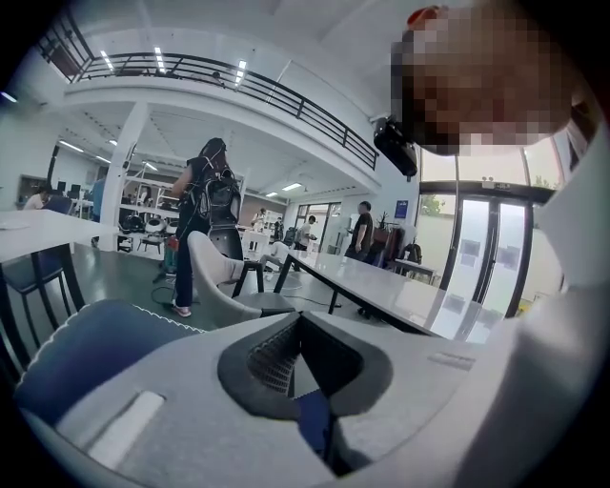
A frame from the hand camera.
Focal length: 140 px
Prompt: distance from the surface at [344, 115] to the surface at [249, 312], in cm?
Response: My estimate is 454.7cm.

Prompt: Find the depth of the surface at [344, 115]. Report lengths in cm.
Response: Roughly 295.4cm from the viewpoint.

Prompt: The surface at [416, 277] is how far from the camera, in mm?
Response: 2411mm, roughly.

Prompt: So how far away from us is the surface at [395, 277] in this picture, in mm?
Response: Roughly 752mm from the viewpoint.

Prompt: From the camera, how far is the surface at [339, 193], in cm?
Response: The depth is 475.9cm.

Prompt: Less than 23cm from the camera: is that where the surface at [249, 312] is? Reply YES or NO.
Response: NO.

